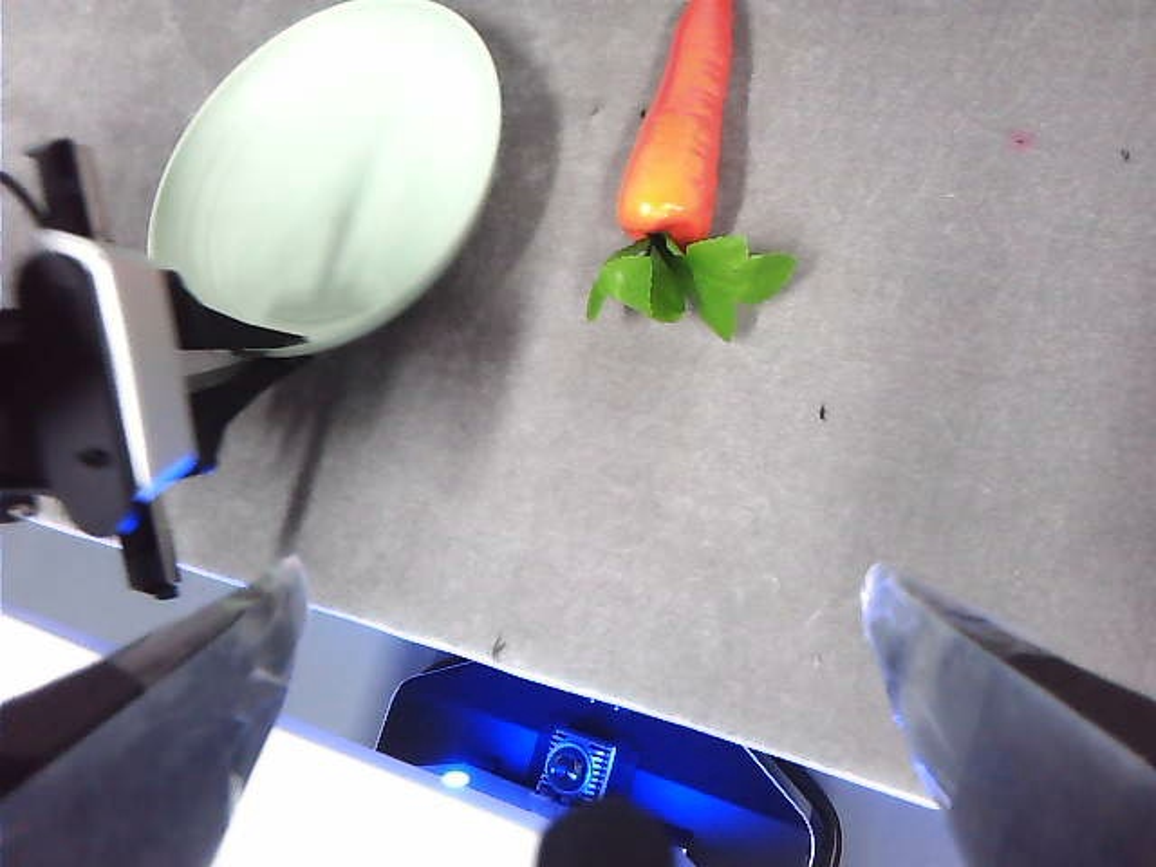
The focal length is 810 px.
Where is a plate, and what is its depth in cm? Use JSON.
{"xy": [327, 179], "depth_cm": 42.2}
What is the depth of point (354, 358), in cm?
39.0
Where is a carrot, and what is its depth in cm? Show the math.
Position in the image: (672, 170)
Edge pixels: (646, 115), (722, 124)
Apparent size = sqrt((722 - 646)**2 + (124 - 115)**2) = 77 px
Real size ~ 3.2 cm
Distance from the camera = focal length * real size / apparent size = 810 * 3.2 / 77 = 33.7 cm
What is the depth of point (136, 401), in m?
0.240
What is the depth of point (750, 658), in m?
0.307
